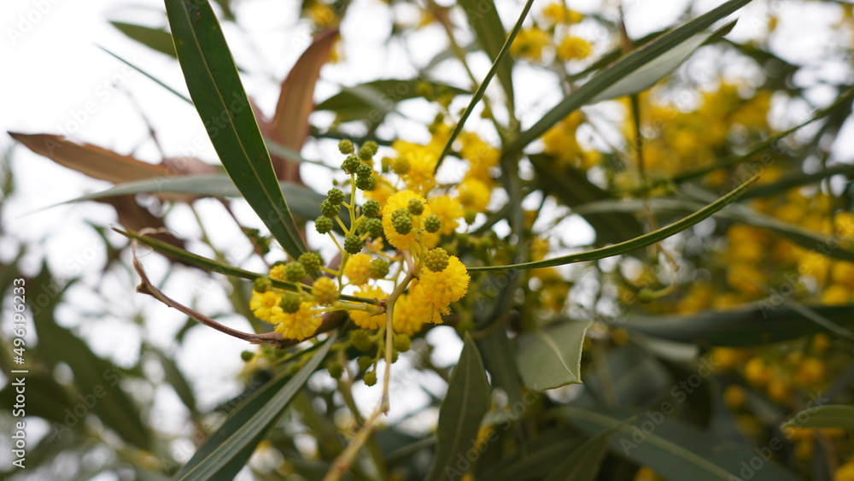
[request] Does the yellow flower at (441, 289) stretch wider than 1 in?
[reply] No.
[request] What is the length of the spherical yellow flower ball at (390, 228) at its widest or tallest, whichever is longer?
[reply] 0.5 in.
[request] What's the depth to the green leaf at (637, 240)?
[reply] 5.4 in.
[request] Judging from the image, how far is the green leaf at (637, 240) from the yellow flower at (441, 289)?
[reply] 1.7 in.
